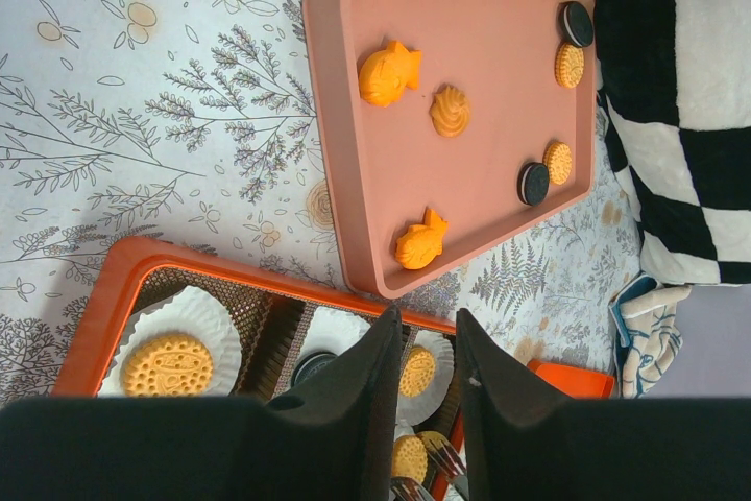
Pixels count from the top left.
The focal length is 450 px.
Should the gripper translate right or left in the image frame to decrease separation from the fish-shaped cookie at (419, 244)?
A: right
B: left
B
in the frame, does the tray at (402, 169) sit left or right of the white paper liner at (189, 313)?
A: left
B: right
B
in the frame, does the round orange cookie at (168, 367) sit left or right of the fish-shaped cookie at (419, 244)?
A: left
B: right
A
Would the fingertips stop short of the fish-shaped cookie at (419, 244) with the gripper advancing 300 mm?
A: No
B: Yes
A
